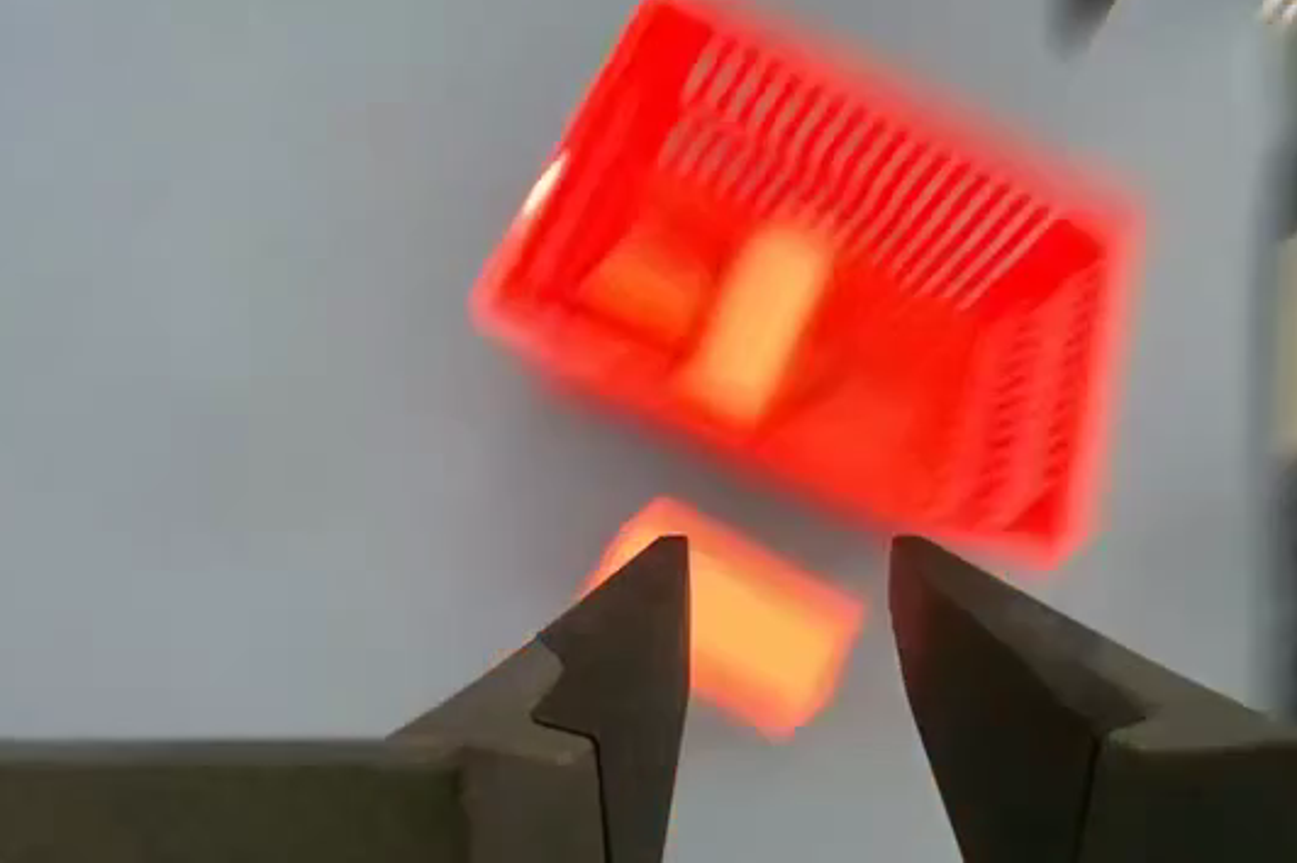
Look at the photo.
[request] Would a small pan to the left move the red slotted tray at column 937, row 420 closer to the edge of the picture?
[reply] yes
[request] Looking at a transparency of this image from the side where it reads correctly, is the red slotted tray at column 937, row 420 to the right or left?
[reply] right
